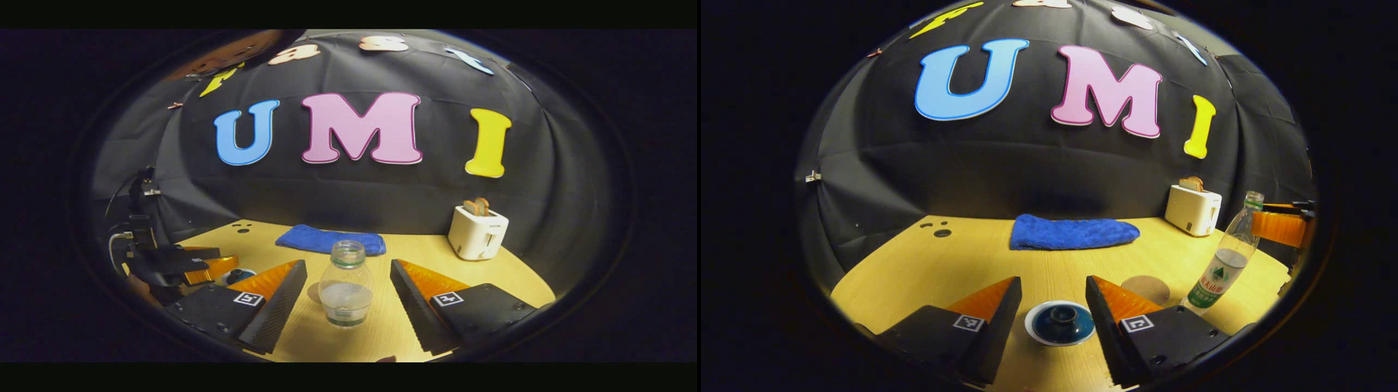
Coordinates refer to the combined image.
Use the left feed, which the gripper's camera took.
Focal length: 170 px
Who's farther from the camera here, point [391, 171] or point [304, 210]? -> point [304, 210]
Compute the depth of point [335, 161] in camera coordinates. Give it in centimeters. -> 49
Give the depth of point [217, 175] relative to the camera. Give it in centimeters. -> 54
From the camera, how far is point [355, 229] (centimeters)? -> 61
What's the camera depth reading for point [459, 200] (centimeters)? -> 48
depth from camera for point [297, 311]
Give it in centimeters. -> 25
